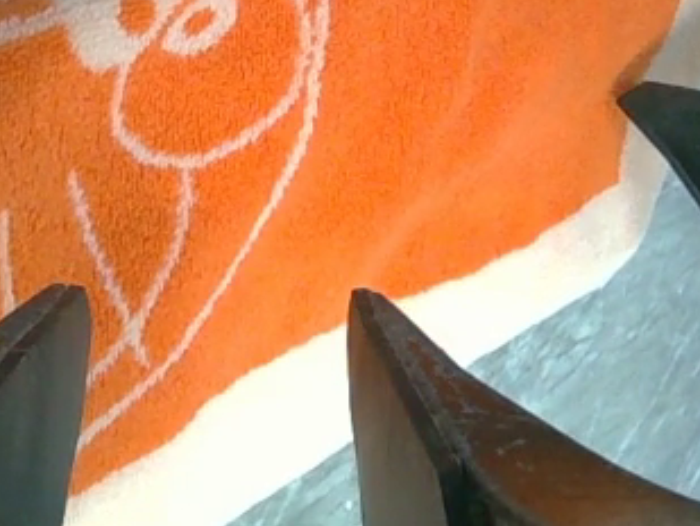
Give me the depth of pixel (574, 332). roughly 0.486 meters
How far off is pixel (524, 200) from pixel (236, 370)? roughly 0.135 meters
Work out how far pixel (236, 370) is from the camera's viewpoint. roughly 0.283 meters
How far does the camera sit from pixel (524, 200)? roughly 0.362 meters
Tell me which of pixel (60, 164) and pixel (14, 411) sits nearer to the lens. pixel (14, 411)
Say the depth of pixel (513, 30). roughly 0.303 meters
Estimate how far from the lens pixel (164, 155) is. roughly 0.221 meters
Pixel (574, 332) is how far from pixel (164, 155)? roughly 0.309 meters
